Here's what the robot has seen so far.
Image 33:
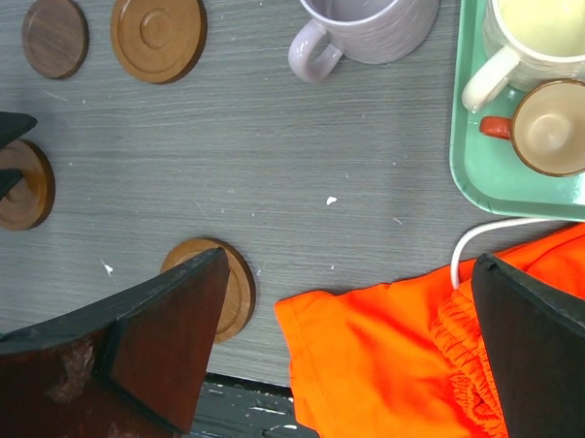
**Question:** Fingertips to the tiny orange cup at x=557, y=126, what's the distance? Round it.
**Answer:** 25 centimetres

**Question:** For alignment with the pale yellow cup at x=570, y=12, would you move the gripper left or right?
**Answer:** Right

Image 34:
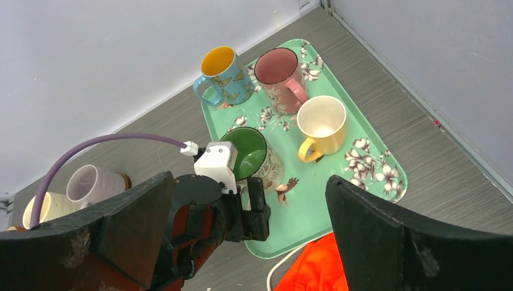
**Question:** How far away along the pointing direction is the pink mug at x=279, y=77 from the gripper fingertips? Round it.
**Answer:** 35 centimetres

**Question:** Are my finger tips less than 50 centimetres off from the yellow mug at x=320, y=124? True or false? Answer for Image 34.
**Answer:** True

